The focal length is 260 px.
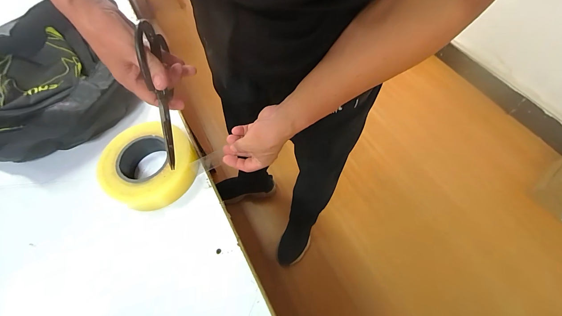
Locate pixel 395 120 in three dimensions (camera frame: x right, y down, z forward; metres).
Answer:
(0.650, -0.211, 1.464)

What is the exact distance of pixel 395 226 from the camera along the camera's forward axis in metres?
1.05

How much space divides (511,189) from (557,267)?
315 mm

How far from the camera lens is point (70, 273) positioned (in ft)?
2.34

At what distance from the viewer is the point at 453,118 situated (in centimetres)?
144.0

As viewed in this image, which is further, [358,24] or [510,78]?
[510,78]

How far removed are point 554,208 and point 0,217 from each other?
170.6 cm

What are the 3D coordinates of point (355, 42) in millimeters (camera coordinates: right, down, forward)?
(83, -130, 288)

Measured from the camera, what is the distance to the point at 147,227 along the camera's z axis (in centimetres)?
96.0

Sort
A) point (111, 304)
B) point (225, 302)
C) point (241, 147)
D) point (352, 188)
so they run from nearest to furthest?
point (241, 147)
point (111, 304)
point (225, 302)
point (352, 188)

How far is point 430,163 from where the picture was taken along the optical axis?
129.2 centimetres

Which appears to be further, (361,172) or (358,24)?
(361,172)

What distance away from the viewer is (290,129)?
342 mm

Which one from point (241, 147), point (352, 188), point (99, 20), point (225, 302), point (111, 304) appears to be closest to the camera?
point (99, 20)

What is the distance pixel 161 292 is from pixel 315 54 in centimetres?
94.2

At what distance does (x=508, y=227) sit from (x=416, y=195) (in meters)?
0.32

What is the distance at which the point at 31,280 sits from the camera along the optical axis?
0.63m

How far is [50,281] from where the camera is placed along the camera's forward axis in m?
0.66

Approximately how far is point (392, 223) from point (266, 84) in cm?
88.0

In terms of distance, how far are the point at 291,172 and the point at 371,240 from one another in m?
0.42

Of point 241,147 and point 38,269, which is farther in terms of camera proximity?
point 38,269

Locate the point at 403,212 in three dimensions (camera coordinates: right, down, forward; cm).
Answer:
(51.7, 23.0, 108.5)

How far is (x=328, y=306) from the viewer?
34.68 inches
